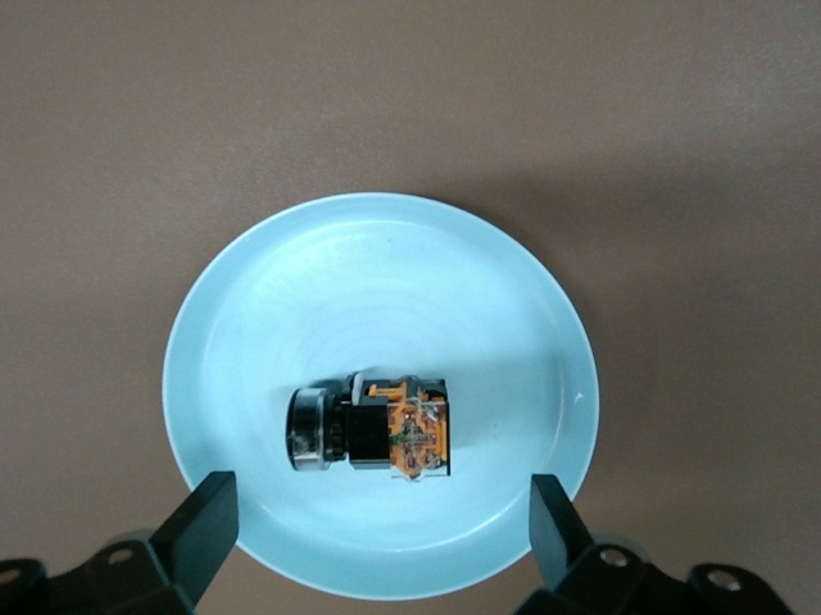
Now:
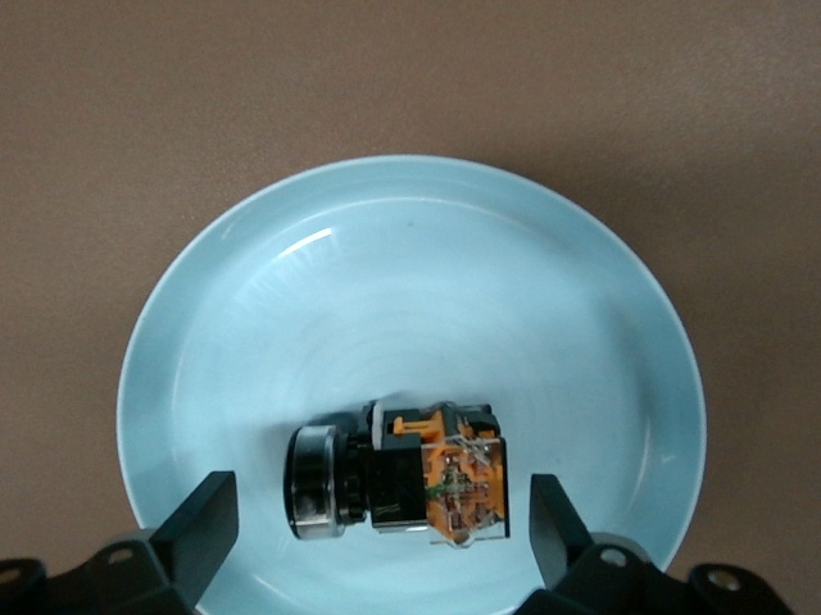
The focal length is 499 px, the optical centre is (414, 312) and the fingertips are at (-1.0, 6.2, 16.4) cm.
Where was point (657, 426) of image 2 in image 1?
[568, 399]
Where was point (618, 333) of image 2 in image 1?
[541, 330]
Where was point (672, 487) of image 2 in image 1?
[576, 444]
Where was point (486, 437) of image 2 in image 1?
[436, 401]
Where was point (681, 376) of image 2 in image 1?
[583, 363]
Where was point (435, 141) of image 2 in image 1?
[410, 178]
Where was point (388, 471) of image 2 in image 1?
[362, 421]
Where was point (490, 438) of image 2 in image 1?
[439, 401]
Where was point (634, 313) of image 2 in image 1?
[552, 315]
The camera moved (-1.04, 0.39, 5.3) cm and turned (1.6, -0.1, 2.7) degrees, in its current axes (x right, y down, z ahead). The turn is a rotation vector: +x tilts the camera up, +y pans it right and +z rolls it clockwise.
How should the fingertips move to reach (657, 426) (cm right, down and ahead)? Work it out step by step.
Same point in image 1: (568, 399)
Lens distortion: small
With the camera's turn undone = (568, 399) rotated by (-1.6, 0.1, -2.7) degrees = (574, 406)
Parallax in x = 574 - 657 = -83 px
Pixels from centre = 574 - 414 = 160 px
Depth = (focal length * move right - pixels from centre * move ahead) / parallax = (499 * (-1.04) - 160 * 5.3) / (-83) = (-518.96 - 848) / (-83) = -1366.96 / (-83) = 16.5 cm
Right of the camera = (x - centre x) * depth / focal length = (657 - 414) * 16.5 / 499 = 8.0 cm
Down from the camera = (y - centre y) * depth / focal length = (426 - 312) * 16.5 / 499 = 3.8 cm
From the fingertips = (right, down, depth) - fingertips = (8.0, 3.8, 16.5) - (-1.0, 6.2, 16.4) = (9.0, -2.4, 0.1) cm
Would closing now pinch that exact spot? no
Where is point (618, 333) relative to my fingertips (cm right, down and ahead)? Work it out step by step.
Same point in image 1: (541, 330)
Lens distortion: small
With the camera's turn undone = (541, 330) rotated by (-1.6, 0.1, -2.7) degrees = (543, 338)
Parallax in x = 543 - 618 = -75 px
Pixels from centre = 543 - 414 = 129 px
Depth = (focal length * move right - pixels from centre * move ahead) / parallax = (499 * (-1.04) - 129 * 5.3) / (-75) = (-518.96 - 683.7) / (-75) = -1202.66 / (-75) = 16.0 cm
Right of the camera = (x - centre x) * depth / focal length = (618 - 414) * 16.0 / 499 = 6.5 cm
Down from the camera = (y - centre y) * depth / focal length = (333 - 312) * 16.0 / 499 = 0.7 cm
From the fingertips = (right, down, depth) - fingertips = (6.5, 0.7, 16.0) - (-1.0, 6.2, 16.4) = (7.5, -5.5, -0.4) cm
Would closing now pinch that exact spot? no
